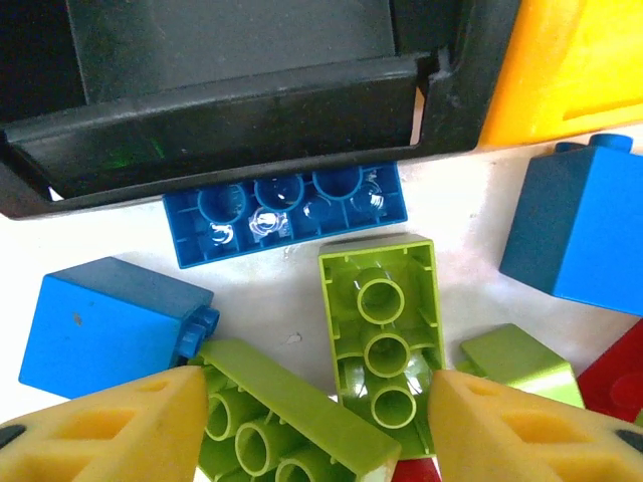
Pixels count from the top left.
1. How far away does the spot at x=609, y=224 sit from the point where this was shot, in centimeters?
9.7
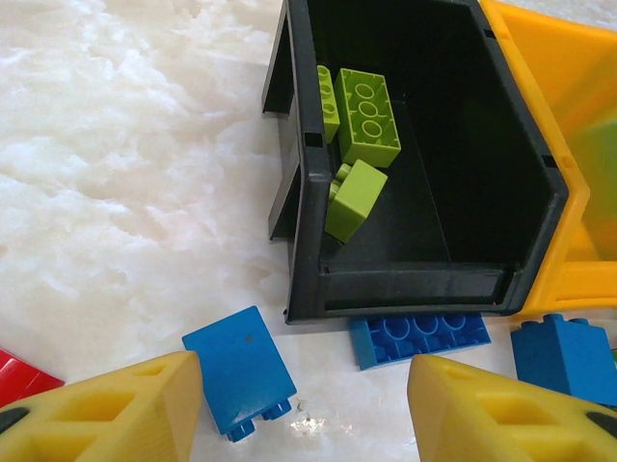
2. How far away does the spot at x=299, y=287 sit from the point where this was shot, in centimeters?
15.2
